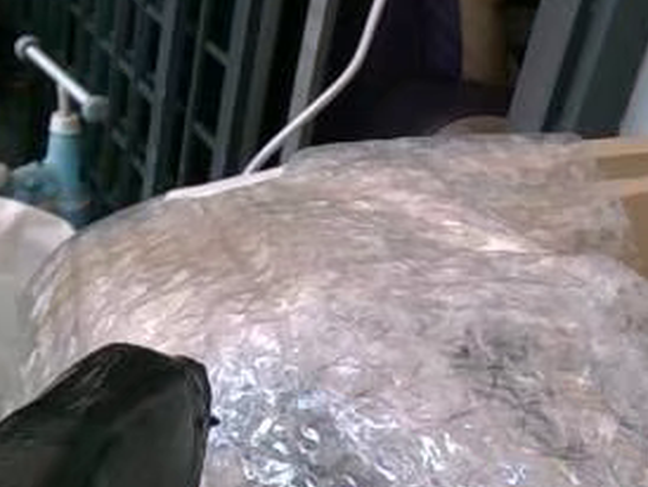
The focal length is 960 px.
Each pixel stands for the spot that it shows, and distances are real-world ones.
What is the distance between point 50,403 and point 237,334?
13.3 cm

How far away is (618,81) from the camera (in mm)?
789

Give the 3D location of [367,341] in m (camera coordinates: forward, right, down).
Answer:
(0.212, 0.010, 0.022)

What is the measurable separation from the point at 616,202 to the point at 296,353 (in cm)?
16.7

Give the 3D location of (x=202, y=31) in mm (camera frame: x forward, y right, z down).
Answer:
(1419, -167, -296)

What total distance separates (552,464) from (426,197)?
12.5 centimetres

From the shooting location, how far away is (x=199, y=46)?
4.699 feet

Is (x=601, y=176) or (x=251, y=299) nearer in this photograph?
(x=251, y=299)

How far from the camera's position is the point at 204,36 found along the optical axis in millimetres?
1421

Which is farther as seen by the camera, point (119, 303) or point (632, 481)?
point (119, 303)

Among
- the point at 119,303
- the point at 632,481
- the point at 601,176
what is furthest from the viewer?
the point at 601,176

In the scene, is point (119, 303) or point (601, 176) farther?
point (601, 176)

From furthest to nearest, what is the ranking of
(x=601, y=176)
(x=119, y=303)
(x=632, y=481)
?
(x=601, y=176) → (x=119, y=303) → (x=632, y=481)

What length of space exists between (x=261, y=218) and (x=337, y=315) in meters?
0.070

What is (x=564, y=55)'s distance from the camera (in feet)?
2.605

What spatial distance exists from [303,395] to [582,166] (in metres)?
0.174

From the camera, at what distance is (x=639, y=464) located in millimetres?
184

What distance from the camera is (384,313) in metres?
0.221

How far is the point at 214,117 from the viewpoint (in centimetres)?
149.2

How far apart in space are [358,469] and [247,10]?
3.996 ft

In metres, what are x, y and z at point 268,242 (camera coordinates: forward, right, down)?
(0.266, -0.015, 0.000)

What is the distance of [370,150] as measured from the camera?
32.2 cm

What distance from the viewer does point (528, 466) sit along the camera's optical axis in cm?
17.7
